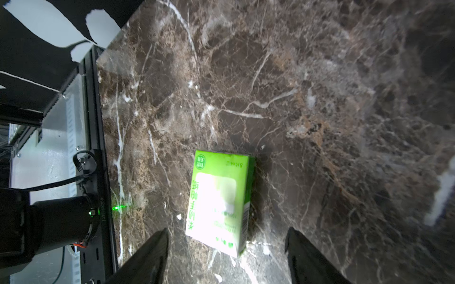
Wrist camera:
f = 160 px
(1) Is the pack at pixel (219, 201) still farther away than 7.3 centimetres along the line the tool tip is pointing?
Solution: No
